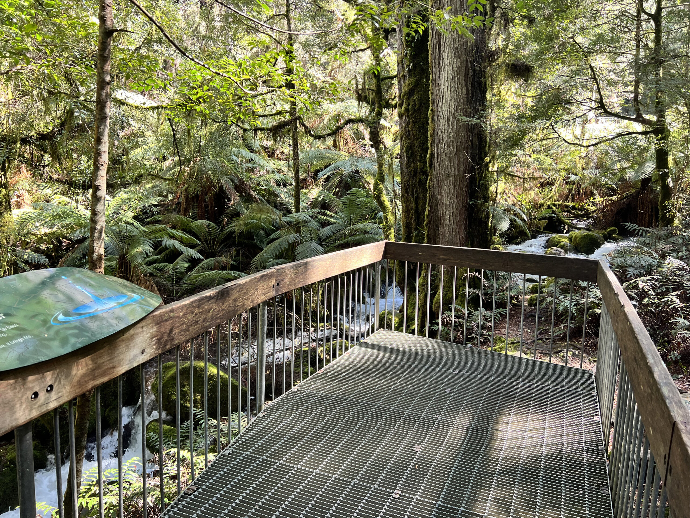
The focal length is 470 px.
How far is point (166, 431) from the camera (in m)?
4.949
